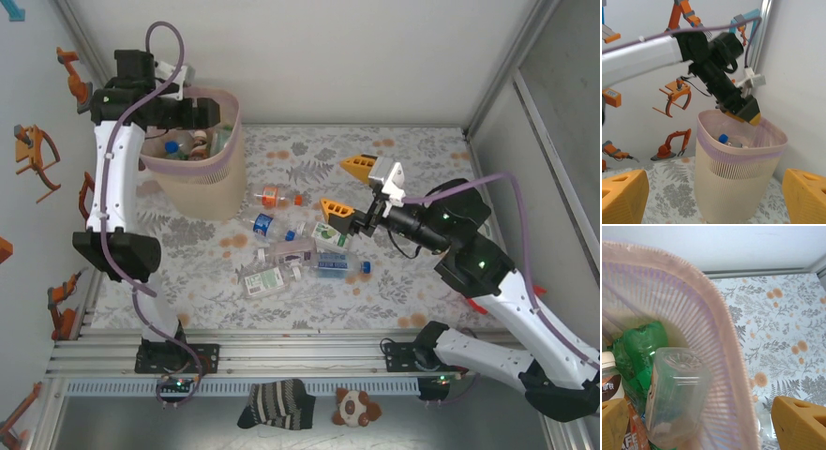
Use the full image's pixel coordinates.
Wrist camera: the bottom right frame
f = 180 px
**What's the distance between the gripper's fingertips and the bin located at (731, 342) in millimetres? Reply in plain English.**
It measures 87 mm.

